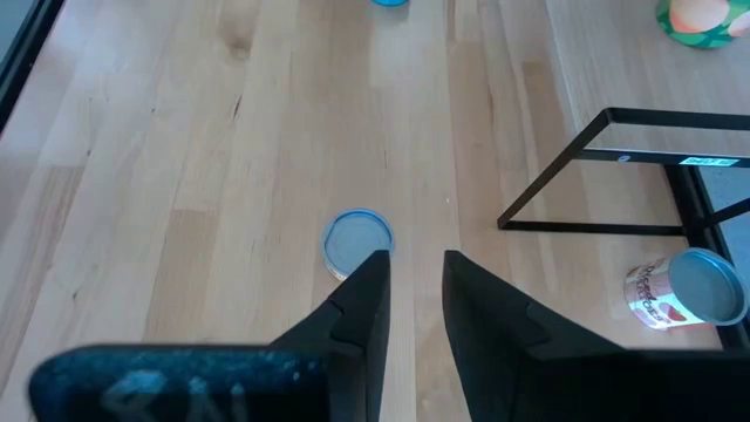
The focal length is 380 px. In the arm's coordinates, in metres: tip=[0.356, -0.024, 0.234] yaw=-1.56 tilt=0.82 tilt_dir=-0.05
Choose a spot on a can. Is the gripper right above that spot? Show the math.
Can: pixel (356, 239)
Spot straight below the gripper: (363, 351)
Error right in the picture: about -0.009 m
Error up in the picture: about 0.091 m
Picture right, in the arm's axes = (cos(yaw), sin(yaw)) = (cos(-1.56), sin(-1.56)) = (0.011, -1.000)
Picture up, in the arm's axes = (-sin(yaw), cos(yaw)) = (1.000, 0.011)
Move = error right * picture right + error up * picture up = -0.009 * (0.011, -1.000) + 0.091 * (1.000, 0.011) = (0.091, 0.010) m
Target = tip + move = (0.356, -0.024) + (0.091, 0.010) = (0.447, -0.014) m
Length of the move = sqrt(0.091^2 + 0.010^2) = 0.092 m
Lined up (within 0.02 m)? 0.092 >= 0.02, so no
